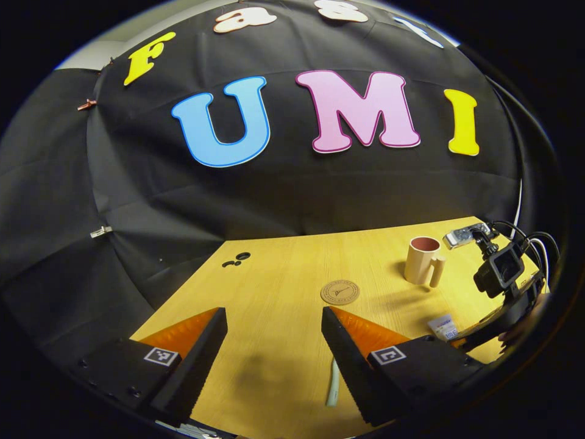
In this picture, how far from the camera is the surface at 178,245?
A. 132.3cm
B. 506.0cm
C. 258.8cm
D. 67.7cm
D.

What's the distance from my viewpoint to the surface at 146,138?
A. 32.6cm
B. 51.3cm
C. 80.7cm
D. 127.1cm
B.

I'd like the distance from the camera to the surface at 336,178.
A. 60.1cm
B. 34.9cm
C. 20.3cm
A.

Tell me the distance between the camera and the surface at 201,346.
A. 16.7cm
B. 7.7cm
B.

How far back from the lens is the surface at 343,147?
A. 54.2cm
B. 111.1cm
A.

